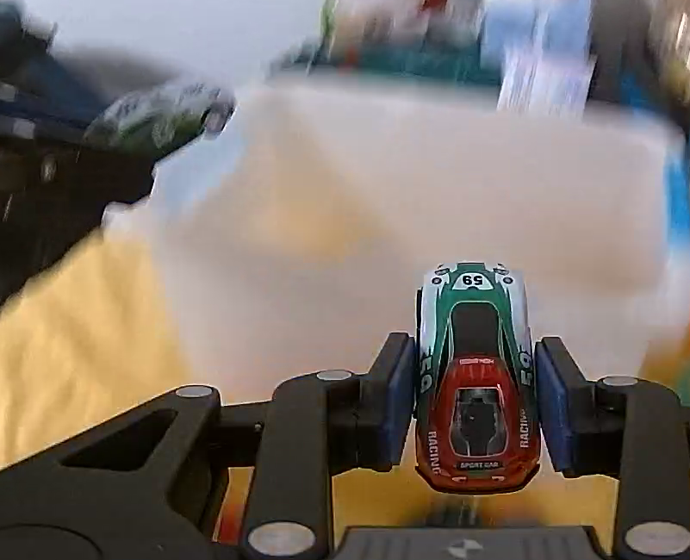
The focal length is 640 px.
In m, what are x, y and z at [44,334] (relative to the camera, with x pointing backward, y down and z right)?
(-0.409, 0.042, -0.209)

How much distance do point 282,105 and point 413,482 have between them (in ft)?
0.788

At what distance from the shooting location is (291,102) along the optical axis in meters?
0.399

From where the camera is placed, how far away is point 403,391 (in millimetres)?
110

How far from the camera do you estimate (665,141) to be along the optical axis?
0.307 m

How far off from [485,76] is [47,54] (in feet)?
1.706

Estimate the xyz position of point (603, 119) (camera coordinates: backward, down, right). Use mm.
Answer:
(-331, -90, 144)

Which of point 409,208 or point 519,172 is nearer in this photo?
point 519,172

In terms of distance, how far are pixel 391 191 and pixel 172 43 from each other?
66.2cm

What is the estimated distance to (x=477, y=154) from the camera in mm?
369

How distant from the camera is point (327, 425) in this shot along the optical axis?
0.088m

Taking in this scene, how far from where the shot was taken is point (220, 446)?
92 millimetres

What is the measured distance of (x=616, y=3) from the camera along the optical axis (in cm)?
60.6

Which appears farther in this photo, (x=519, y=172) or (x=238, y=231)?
(x=238, y=231)

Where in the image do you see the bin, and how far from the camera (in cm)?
(414, 174), 39.3 cm

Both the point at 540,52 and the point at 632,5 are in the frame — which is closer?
the point at 540,52

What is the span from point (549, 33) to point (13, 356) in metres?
0.501

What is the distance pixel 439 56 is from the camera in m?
0.573
